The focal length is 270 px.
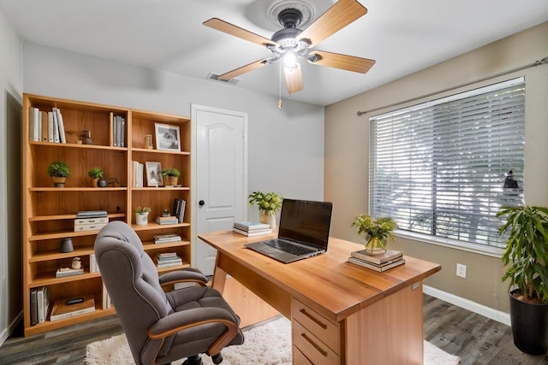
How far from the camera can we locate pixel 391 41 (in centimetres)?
235

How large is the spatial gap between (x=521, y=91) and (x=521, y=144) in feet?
1.53

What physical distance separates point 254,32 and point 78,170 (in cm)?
214

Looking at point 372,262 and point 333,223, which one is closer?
point 372,262

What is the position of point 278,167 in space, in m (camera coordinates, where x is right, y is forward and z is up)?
(0.07, 3.91, 0.23)

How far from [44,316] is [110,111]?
1.88 metres

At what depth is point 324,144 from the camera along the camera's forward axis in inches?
172

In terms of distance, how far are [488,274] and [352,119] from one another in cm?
243

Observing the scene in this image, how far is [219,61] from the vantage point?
2.78 metres

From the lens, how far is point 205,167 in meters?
3.26

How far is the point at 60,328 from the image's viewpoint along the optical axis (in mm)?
2246

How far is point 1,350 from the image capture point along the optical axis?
195 centimetres

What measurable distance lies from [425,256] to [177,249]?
2.80m

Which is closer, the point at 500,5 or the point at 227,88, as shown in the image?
the point at 500,5

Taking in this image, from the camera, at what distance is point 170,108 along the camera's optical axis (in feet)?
10.1

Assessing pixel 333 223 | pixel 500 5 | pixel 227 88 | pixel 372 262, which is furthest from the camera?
pixel 333 223

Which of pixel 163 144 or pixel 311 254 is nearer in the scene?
pixel 311 254

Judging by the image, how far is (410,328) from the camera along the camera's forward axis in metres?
1.45

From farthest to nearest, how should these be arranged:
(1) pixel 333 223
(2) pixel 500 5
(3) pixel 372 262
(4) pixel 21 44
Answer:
(1) pixel 333 223 → (4) pixel 21 44 → (2) pixel 500 5 → (3) pixel 372 262

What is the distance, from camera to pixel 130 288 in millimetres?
1122

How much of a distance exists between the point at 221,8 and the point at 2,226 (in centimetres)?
230

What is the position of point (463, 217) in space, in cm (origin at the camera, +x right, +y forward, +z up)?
(192, 269, -36)

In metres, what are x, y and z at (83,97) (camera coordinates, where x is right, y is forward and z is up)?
(-1.88, 2.62, 0.84)
